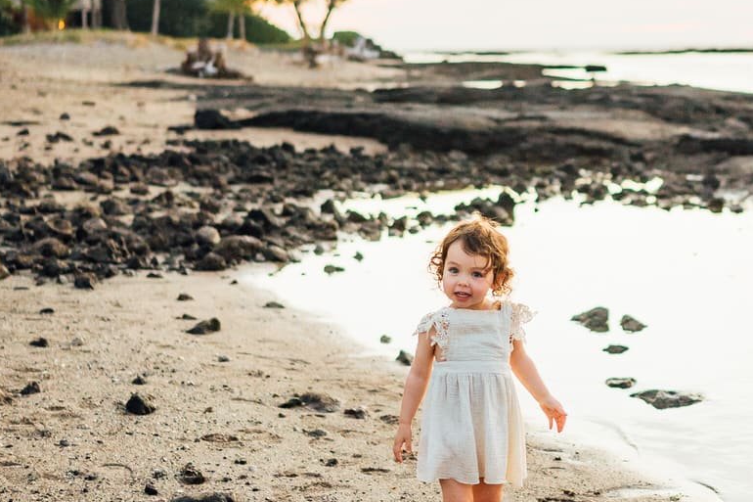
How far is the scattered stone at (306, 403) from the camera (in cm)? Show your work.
Edge pixels: (280, 402), (338, 409)
Actual size ≈ 31.7 cm
Size in pixels = √((338 - 280)² + (409 - 402)²) = 58 px
Focal length ≈ 1190 px
Depth = focal length × actual size / size in pixels = 1190 × 31.7 / 58 = 650.4 cm
